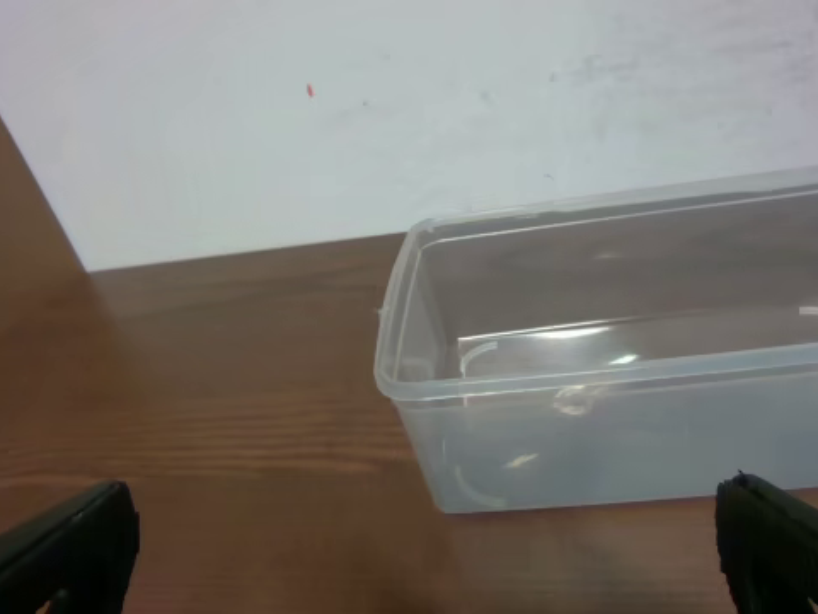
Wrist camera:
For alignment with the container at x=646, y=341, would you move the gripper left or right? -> right
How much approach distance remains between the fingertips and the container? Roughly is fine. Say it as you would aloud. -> twenty-seven centimetres
